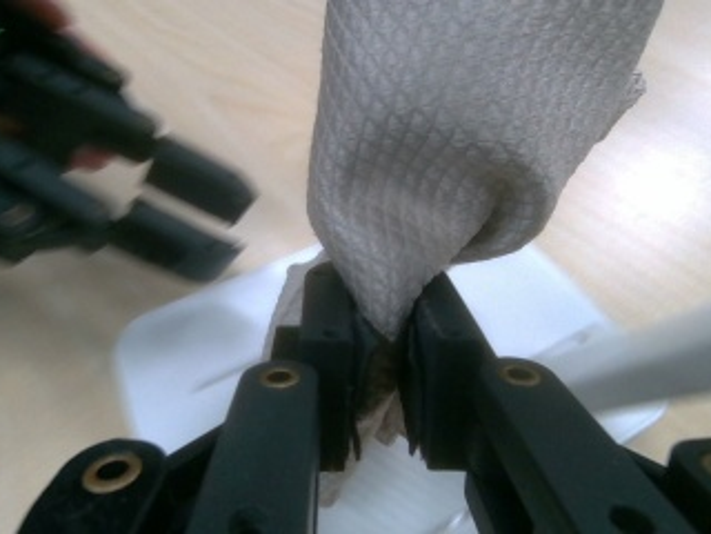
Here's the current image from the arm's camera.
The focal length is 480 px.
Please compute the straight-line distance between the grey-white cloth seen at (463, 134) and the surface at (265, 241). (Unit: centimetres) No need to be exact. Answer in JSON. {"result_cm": 16}
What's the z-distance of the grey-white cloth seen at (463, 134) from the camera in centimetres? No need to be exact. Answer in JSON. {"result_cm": 7}
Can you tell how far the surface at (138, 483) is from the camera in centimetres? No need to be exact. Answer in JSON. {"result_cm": 5}
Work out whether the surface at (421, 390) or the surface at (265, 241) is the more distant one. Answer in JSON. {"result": "surface at (265, 241)"}
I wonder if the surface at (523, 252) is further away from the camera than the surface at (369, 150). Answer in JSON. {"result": true}
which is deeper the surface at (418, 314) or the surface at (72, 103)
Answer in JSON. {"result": "surface at (72, 103)"}
